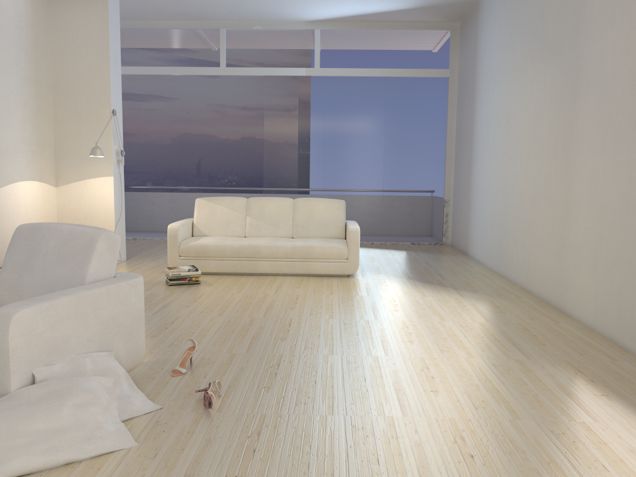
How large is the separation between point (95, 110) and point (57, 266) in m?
4.33

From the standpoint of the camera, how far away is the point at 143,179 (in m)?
13.5

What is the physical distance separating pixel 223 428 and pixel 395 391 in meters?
0.96

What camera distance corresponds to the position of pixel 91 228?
2949 mm

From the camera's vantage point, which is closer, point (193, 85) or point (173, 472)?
point (173, 472)

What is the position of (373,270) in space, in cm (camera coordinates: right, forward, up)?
(67, 672, -39)

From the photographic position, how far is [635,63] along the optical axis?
12.2 ft

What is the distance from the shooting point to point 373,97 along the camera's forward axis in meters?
9.12

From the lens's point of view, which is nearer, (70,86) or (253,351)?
(253,351)

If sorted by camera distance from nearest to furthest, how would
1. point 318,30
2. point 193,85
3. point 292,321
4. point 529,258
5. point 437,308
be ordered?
point 292,321
point 437,308
point 529,258
point 318,30
point 193,85

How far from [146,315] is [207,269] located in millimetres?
1833

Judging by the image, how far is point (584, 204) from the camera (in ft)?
14.5

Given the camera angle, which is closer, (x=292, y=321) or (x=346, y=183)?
(x=292, y=321)

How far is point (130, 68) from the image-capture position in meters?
9.14

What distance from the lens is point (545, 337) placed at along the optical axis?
4008 millimetres

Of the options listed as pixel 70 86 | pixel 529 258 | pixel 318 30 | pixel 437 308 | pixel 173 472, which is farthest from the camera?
pixel 318 30

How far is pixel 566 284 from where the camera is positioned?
4723 millimetres

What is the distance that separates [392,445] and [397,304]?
8.67ft

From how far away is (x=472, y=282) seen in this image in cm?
605

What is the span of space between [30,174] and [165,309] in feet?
9.13

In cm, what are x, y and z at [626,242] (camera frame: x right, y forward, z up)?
(209, 377, -3)

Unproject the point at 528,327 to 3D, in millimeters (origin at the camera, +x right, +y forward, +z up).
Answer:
(1613, 4272, -681)

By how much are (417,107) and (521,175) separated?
358 cm
